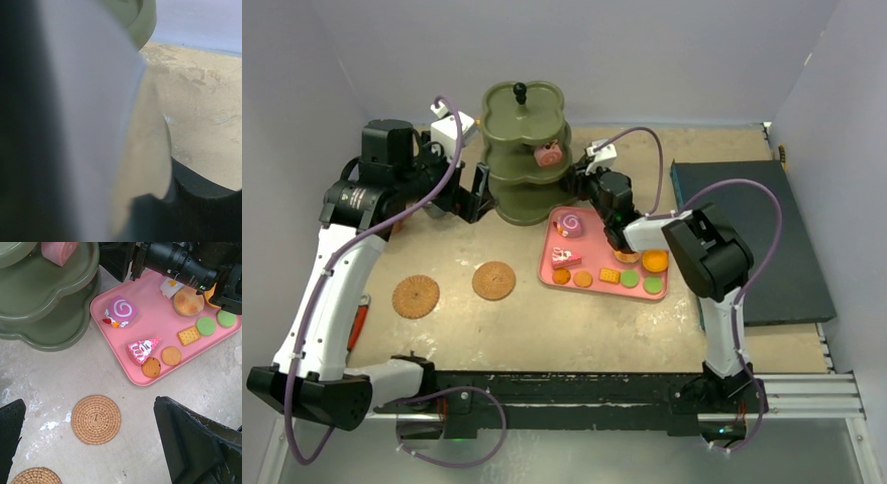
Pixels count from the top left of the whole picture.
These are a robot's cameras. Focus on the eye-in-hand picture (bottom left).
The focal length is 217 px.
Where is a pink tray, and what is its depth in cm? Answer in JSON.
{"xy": [155, 323], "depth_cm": 48.4}
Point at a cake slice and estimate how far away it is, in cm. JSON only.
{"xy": [142, 350], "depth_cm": 43.3}
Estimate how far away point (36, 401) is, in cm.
43.6
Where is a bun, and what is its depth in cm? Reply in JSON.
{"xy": [188, 301], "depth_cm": 46.0}
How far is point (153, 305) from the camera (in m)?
0.490
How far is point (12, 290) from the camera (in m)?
0.335
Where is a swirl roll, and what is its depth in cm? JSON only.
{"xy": [122, 310], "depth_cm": 44.6}
